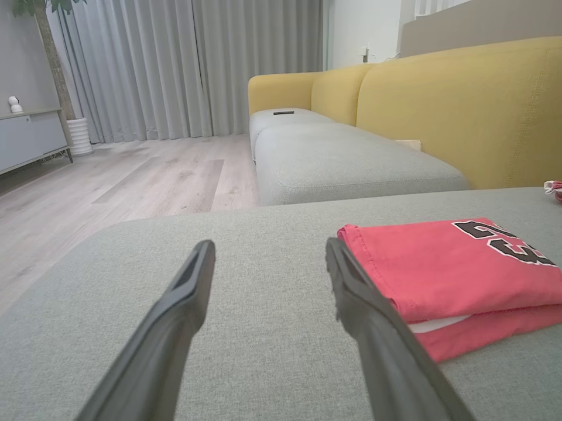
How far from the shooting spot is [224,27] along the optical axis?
134.11 inches

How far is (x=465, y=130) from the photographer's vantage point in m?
0.872

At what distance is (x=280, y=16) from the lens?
3.436m

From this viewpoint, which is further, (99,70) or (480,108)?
(99,70)

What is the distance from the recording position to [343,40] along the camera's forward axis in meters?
2.828

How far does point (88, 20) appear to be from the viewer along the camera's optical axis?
319.3cm

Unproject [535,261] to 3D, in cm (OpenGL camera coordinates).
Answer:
(25.7, -5.1, -28.8)

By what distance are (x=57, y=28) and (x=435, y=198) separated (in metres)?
4.414

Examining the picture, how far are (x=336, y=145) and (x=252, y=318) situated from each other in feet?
2.878

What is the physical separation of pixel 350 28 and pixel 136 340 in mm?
3089

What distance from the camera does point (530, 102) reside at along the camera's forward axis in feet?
2.254

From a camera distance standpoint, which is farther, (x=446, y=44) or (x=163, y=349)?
(x=446, y=44)

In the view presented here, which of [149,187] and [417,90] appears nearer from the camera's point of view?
[417,90]

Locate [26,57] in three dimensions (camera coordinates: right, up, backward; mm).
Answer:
(-2453, 1483, -2589)

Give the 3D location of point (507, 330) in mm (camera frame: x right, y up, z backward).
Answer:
(194, -103, -240)

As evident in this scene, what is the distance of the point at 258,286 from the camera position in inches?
12.23

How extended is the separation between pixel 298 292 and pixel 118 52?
414.2 cm

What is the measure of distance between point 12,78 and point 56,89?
40.2 centimetres

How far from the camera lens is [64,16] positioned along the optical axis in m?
3.121

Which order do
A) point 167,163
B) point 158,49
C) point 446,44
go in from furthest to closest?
point 158,49
point 167,163
point 446,44

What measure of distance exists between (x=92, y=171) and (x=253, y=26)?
8.215 feet

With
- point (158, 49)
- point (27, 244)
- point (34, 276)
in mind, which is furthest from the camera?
point (158, 49)

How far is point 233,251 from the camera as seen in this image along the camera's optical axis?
1.240ft
